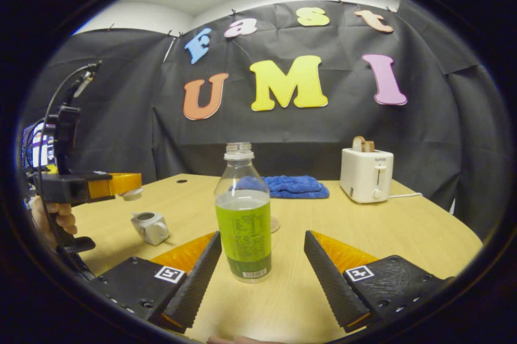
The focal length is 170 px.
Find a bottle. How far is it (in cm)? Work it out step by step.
Location: (242, 189)
Edge pixels: (216, 213), (270, 211)
Size in the image = √((270 - 216)² + (213 - 211)²) = 54 px
Physical size ≈ 5.4 cm
Distance = focal length · physical size / size in the image = 170 · 5.4 / 54 = 17.0 cm
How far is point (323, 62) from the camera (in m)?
0.608
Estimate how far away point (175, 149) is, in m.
0.965
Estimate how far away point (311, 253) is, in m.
0.118
